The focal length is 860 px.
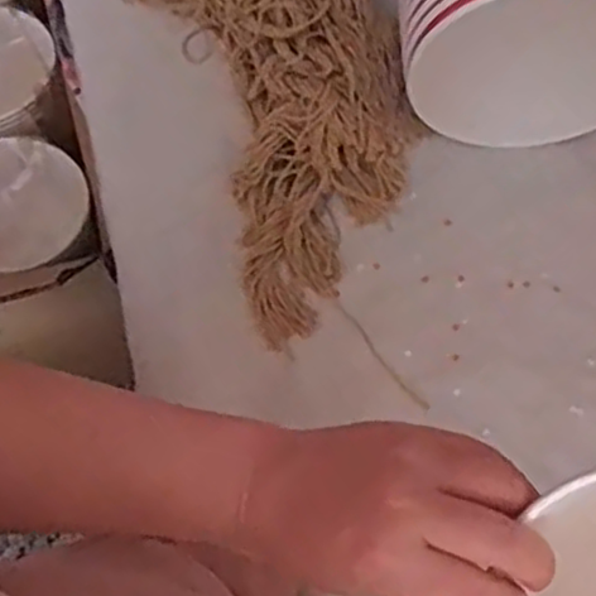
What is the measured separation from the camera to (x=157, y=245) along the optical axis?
610 mm

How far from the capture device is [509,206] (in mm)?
604

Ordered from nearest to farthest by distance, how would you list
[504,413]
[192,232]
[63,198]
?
[504,413]
[192,232]
[63,198]

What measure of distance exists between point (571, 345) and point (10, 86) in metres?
0.75

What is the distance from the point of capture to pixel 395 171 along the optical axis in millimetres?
603

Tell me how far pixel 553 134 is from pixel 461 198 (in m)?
0.09

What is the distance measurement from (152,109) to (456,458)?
0.43m

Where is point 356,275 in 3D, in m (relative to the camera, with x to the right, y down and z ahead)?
(0.041, -0.015, 0.588)

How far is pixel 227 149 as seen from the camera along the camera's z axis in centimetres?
62.2

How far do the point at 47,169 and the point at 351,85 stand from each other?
1.633ft

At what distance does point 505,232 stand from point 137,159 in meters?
0.28

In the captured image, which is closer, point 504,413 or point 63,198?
point 504,413

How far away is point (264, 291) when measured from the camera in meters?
0.58

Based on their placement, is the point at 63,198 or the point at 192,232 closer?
the point at 192,232

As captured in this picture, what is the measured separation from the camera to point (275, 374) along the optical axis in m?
0.56

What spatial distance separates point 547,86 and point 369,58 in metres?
0.13

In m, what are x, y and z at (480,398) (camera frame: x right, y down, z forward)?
(0.120, 0.066, 0.552)

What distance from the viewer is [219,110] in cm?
63.6

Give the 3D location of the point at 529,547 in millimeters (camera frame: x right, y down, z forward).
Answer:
(87, 94, 314)

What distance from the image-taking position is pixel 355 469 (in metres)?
0.32

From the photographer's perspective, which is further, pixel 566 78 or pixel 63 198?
pixel 63 198

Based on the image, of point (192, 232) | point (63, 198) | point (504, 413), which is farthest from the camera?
point (63, 198)

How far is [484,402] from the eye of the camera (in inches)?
21.67
